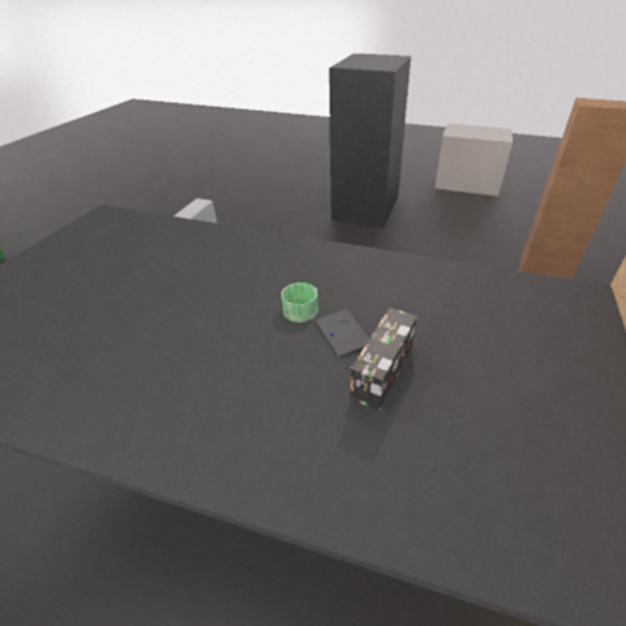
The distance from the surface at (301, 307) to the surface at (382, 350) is 30.5 centimetres.
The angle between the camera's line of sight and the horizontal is 41 degrees.
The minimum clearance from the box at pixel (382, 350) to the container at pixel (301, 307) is 22.0 centimetres.
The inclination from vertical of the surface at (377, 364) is 90 degrees.
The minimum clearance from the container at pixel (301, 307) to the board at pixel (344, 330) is 1.8 centimetres.
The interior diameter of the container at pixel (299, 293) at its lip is 9.7 centimetres.
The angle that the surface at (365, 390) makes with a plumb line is 0 degrees.
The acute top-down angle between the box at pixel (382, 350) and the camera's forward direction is 32 degrees.
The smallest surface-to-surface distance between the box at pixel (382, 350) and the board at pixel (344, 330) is 2.1 centimetres.
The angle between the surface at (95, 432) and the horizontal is 0 degrees.
